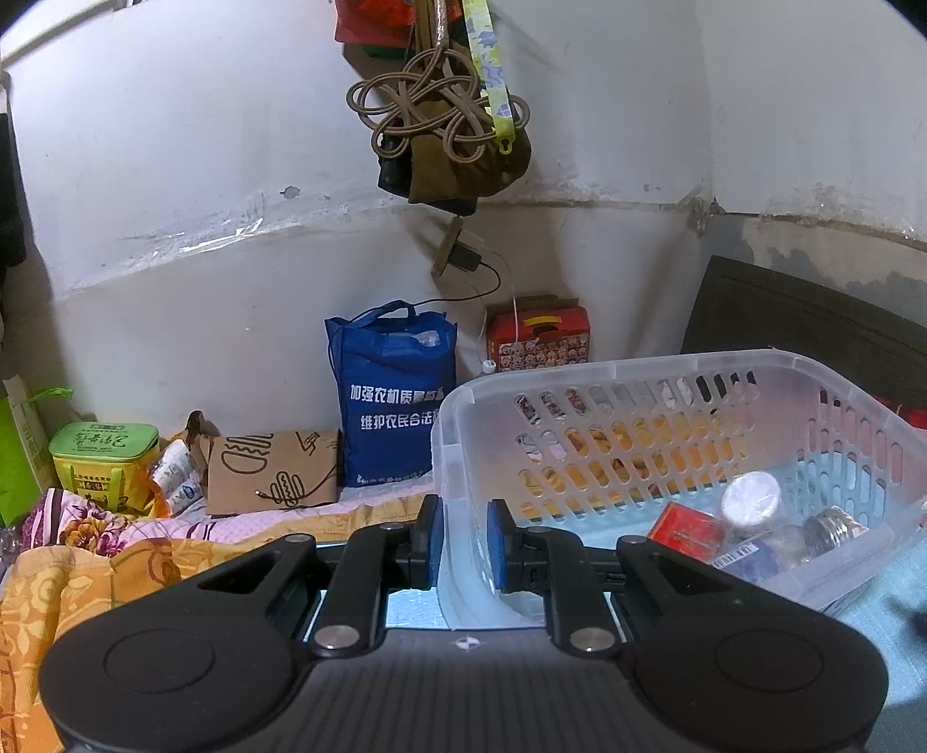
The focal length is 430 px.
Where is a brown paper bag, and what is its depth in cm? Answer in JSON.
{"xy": [272, 472], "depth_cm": 90.3}
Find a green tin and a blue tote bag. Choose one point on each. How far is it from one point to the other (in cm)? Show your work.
Green tin: pixel (104, 457), depth ≈ 68.7 cm
Blue tote bag: pixel (394, 399), depth ≈ 87.5 cm
Offset in the image plane ≈ 64.6 cm
Depth offset = 87.5 − 68.7 = 18.8 cm
Total distance = √(offset in the image plane² + depth offset²) = √(64.6² + 18.8²) = 67.3 cm
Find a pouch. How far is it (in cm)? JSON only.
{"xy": [440, 116], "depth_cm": 59.9}
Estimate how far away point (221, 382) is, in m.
0.879
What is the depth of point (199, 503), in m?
0.853
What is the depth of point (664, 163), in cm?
101.3
